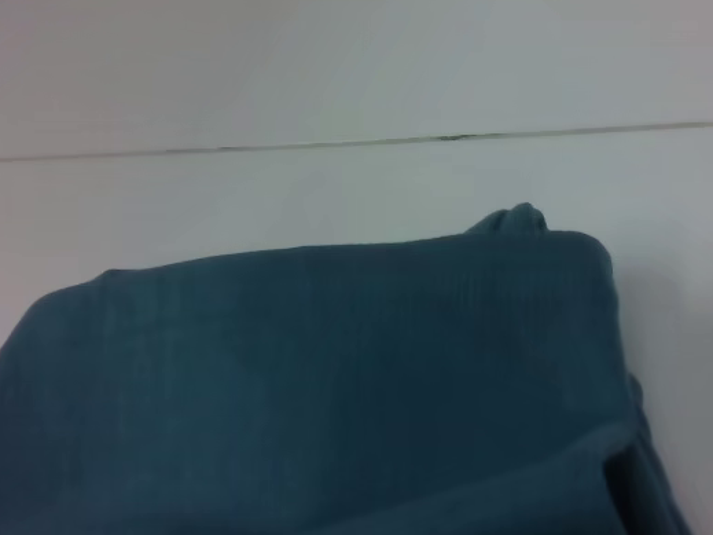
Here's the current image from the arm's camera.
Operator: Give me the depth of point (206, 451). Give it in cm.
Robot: 23.2 cm.
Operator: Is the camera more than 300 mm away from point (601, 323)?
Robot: Nope.
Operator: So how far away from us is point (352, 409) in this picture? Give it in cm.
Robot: 22.1 cm.
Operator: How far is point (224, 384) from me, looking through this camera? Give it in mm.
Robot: 239 mm.
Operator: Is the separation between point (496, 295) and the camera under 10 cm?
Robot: Nope.
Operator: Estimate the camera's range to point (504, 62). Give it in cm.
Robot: 35.7 cm.
